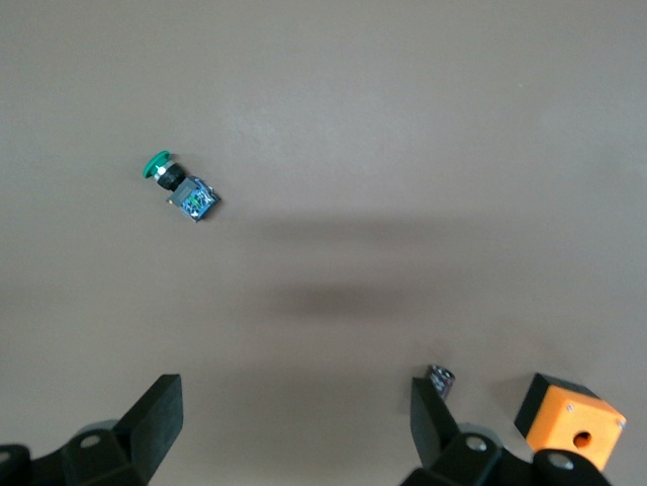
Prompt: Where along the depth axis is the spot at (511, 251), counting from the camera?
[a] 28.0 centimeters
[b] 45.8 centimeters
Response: b

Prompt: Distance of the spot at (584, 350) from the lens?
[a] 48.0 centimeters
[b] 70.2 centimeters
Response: a

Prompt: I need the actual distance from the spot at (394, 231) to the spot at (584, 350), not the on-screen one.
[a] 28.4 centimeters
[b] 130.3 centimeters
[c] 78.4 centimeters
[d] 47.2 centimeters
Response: a

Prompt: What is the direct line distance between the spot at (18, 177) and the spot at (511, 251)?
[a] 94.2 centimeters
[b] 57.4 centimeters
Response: b

